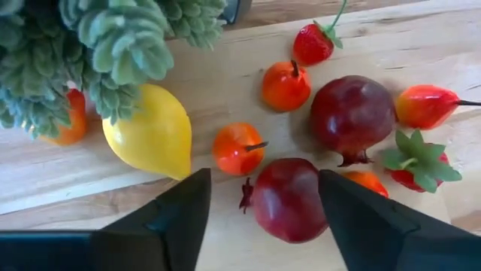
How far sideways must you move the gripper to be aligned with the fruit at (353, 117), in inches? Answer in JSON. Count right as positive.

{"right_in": 2.1}

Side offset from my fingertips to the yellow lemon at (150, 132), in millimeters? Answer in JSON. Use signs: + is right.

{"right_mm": -59}

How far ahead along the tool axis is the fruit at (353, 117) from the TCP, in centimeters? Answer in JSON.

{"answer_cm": 3.6}

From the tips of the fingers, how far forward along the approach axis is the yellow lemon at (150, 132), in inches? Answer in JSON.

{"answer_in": 1.0}

